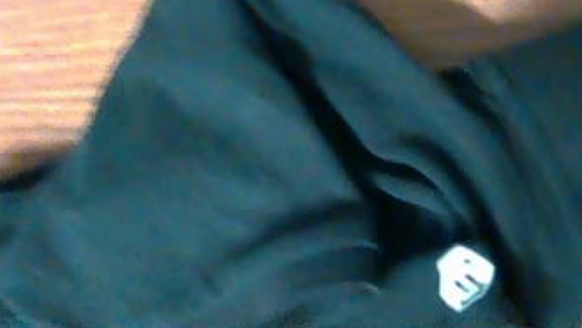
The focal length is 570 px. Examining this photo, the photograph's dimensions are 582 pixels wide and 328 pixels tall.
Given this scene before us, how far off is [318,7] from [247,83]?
3.7 centimetres

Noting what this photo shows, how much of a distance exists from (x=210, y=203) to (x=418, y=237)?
0.08 meters

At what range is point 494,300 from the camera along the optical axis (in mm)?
185

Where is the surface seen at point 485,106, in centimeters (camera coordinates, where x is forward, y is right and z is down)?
(18.7, 6.6, -1.9)

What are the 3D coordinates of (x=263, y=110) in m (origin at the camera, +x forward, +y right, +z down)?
(0.212, -0.009, -0.019)

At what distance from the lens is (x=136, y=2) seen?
0.853 ft

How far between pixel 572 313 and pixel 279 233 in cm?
10.7

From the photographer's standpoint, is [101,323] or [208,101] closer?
[208,101]

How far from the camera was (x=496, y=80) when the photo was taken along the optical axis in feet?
0.61

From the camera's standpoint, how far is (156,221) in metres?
0.23

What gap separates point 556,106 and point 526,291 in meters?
0.06

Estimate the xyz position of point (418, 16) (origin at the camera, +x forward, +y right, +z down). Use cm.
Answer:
(21.0, 4.8, -5.5)

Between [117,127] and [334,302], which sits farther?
[117,127]

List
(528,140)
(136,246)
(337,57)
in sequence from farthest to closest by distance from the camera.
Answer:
(136,246)
(337,57)
(528,140)

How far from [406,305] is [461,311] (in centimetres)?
2.0

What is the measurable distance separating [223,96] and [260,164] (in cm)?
2.9

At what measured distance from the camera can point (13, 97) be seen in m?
0.29

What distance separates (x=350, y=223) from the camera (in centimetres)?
20.1

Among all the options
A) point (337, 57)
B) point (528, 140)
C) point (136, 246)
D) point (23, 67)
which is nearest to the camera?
point (528, 140)

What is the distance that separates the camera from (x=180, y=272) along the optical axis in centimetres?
22.7

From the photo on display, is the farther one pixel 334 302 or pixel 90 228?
pixel 90 228

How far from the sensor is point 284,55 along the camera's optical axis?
0.708 ft

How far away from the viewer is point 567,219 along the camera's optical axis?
17.9 centimetres
